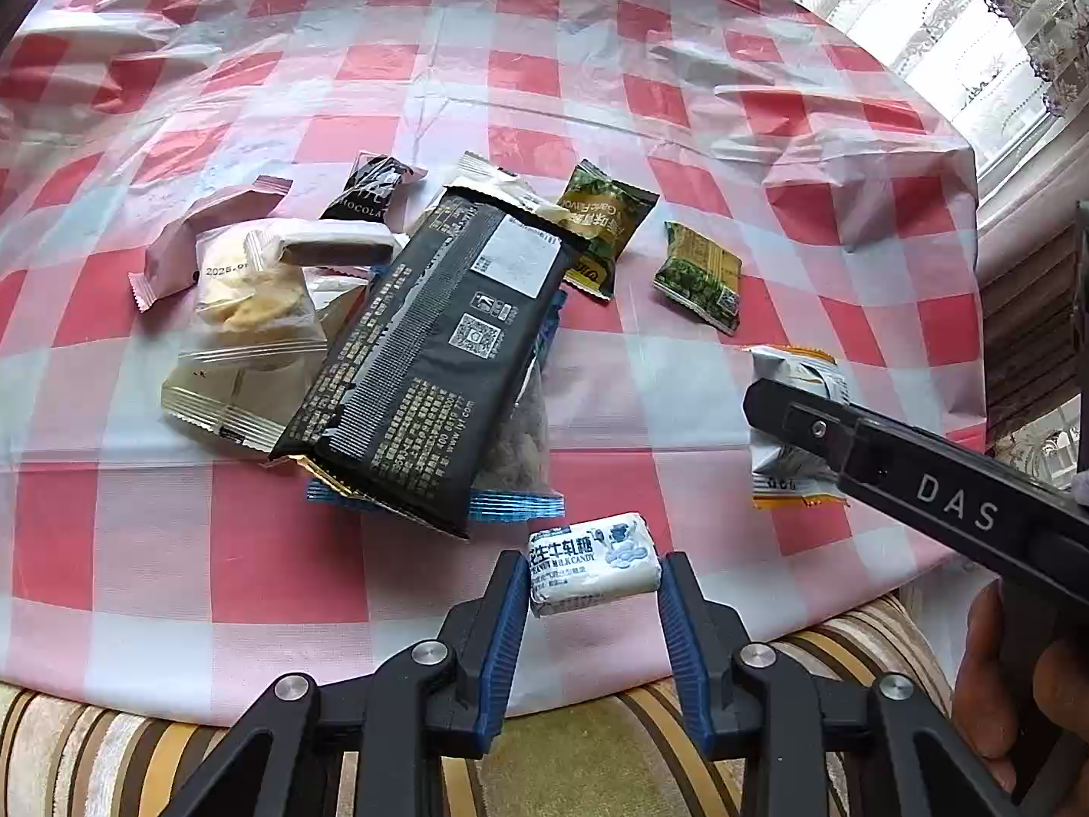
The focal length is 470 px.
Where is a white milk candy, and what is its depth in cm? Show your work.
Location: (594, 565)
Endpoints: (531, 577), (656, 549)
Apparent size = √((656 − 531)² + (577 − 549)²) = 128 px
Actual size ≈ 3.2 cm
Distance from the camera = focal length × actual size ÷ apparent size = 470 × 3.2 ÷ 128 = 11.8 cm
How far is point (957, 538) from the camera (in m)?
0.078
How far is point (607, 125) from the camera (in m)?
0.289
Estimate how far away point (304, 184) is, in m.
0.181
